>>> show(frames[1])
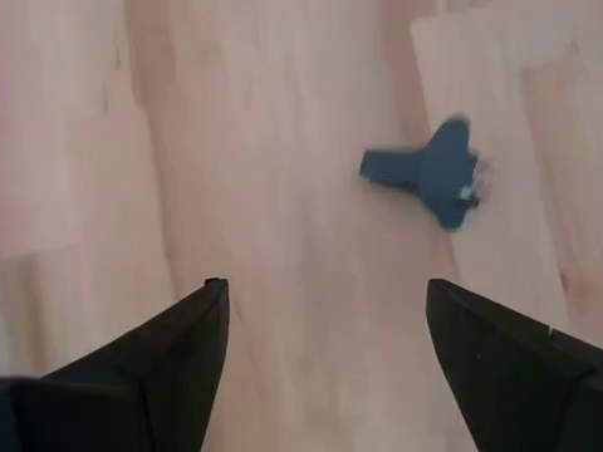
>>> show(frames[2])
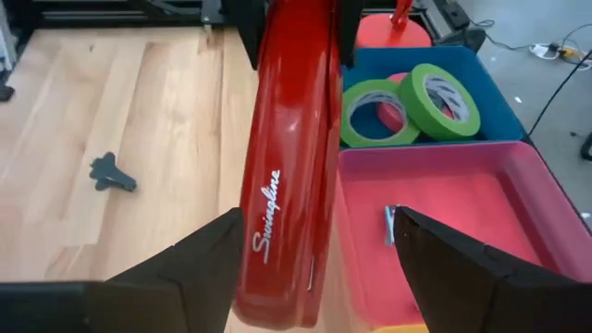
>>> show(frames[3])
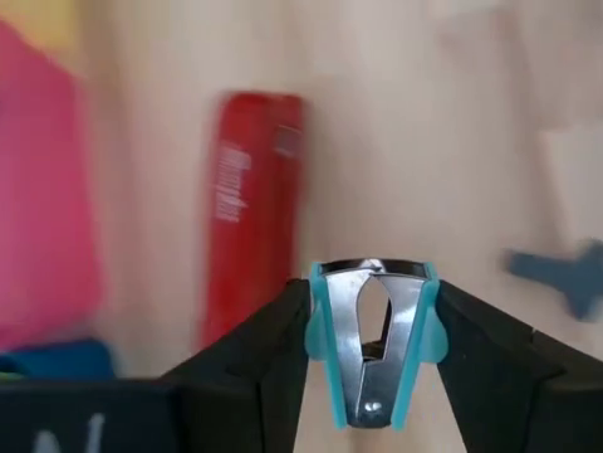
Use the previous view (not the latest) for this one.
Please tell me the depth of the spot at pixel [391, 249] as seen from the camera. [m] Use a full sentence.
The spot at pixel [391, 249] sits 0.359 m from the camera.
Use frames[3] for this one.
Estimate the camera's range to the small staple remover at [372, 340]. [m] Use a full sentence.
The small staple remover at [372, 340] lies at roughly 0.107 m from the camera.
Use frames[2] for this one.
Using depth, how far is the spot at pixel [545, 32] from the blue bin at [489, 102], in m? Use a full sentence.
Going straight from the spot at pixel [545, 32] to the blue bin at [489, 102] covers 2.437 m.
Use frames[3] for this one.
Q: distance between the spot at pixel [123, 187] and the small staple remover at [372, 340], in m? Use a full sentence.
The segment joining the spot at pixel [123, 187] and the small staple remover at [372, 340] has a length of 0.225 m.
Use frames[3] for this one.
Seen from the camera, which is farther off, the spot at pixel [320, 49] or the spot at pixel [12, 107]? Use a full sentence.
Of the spot at pixel [320, 49] and the spot at pixel [12, 107], the one farther from the camera is the spot at pixel [12, 107].
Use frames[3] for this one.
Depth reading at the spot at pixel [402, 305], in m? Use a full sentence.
The range from the camera to the spot at pixel [402, 305] is 0.097 m.
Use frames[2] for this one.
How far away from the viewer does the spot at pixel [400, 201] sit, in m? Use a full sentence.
The scene depth at the spot at pixel [400, 201] is 0.392 m.
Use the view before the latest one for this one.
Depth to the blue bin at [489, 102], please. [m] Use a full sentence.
The blue bin at [489, 102] appears at a camera distance of 0.424 m.
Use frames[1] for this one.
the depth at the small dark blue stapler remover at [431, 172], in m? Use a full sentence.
The small dark blue stapler remover at [431, 172] is at a depth of 0.158 m.
